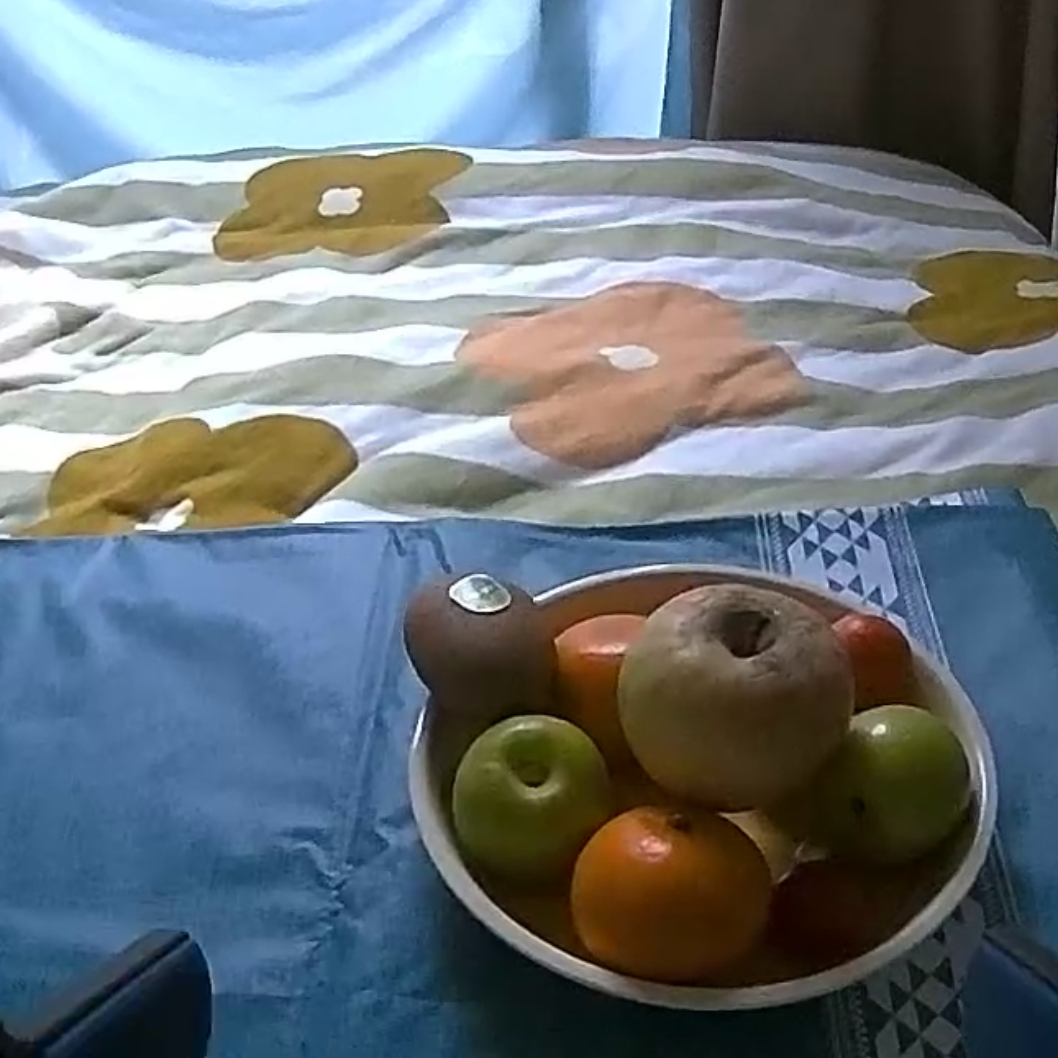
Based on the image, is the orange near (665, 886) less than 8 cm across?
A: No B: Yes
B: Yes

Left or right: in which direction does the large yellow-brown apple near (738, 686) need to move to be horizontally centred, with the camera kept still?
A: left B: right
A: left

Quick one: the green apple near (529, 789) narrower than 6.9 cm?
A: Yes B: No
A: Yes

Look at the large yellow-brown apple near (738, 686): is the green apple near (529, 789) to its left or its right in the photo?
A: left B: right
A: left

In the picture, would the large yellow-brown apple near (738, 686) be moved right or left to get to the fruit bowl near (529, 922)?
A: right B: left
B: left

